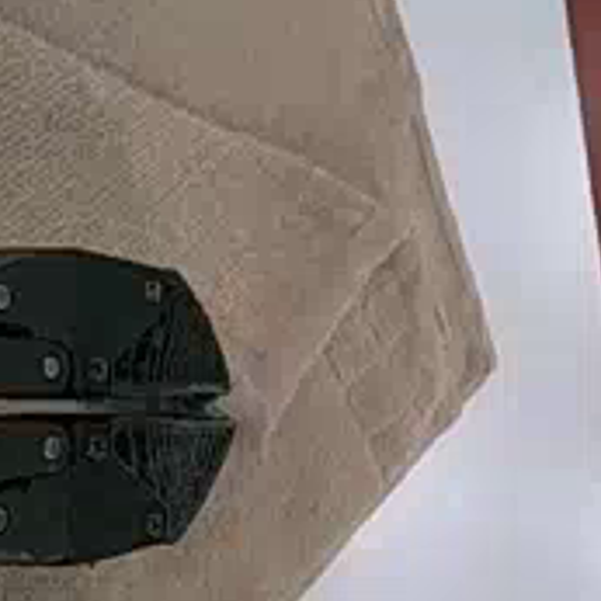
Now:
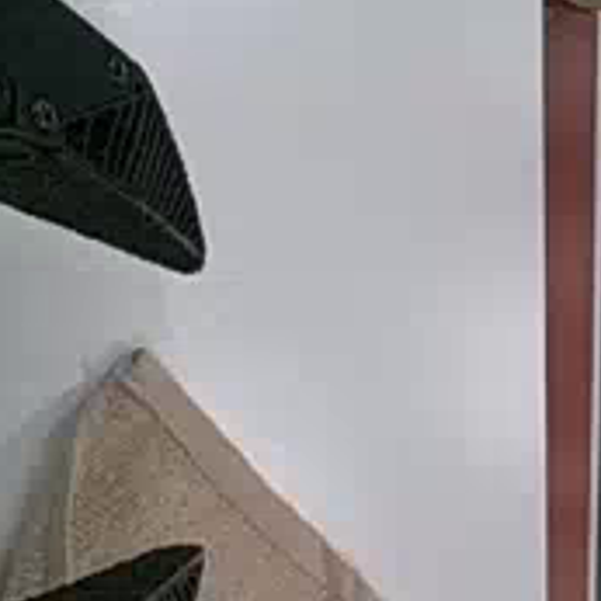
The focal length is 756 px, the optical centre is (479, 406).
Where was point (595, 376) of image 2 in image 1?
out of view
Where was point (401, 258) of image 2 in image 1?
out of view
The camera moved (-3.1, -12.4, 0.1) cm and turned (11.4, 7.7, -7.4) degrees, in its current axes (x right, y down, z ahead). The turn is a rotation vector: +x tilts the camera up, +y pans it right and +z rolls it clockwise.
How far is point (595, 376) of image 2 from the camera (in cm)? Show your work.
Same point in image 1: out of view, so can't triangulate
Depth ≈ 322.7 cm
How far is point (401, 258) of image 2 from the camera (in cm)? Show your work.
Same point in image 1: out of view, so can't triangulate
Depth ≈ 36.7 cm
